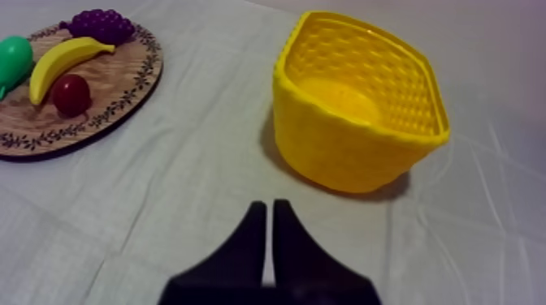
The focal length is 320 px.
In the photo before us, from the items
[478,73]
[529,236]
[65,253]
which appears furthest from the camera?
[478,73]

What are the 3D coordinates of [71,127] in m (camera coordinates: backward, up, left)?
(-0.292, 0.028, 0.233)

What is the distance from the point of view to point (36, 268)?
0.654 feet

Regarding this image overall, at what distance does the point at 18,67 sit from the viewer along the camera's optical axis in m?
0.305

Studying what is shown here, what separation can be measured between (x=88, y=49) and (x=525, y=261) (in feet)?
2.227

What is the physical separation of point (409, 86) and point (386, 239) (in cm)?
21.0

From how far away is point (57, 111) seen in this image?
1.008 ft

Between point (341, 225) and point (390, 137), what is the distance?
4.26 inches

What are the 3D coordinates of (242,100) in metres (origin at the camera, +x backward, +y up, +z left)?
(-0.392, 0.066, 0.050)

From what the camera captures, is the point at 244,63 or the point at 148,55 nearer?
the point at 148,55

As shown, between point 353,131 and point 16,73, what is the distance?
43.0 centimetres

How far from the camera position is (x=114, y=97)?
13.19 inches

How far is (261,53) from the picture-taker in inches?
18.66

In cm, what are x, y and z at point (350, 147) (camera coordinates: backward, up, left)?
(-26.6, 0.5, -5.8)

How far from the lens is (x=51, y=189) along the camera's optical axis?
250mm

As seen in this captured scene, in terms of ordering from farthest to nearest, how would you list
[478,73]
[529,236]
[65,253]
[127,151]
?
1. [478,73]
2. [529,236]
3. [127,151]
4. [65,253]

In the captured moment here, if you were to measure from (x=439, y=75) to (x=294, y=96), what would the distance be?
47.8 cm

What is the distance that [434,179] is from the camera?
0.382 meters

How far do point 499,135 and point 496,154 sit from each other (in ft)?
0.243

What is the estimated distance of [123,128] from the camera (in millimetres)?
321

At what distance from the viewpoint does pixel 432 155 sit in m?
0.414

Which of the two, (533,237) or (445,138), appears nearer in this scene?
(445,138)

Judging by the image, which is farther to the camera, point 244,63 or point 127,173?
point 244,63
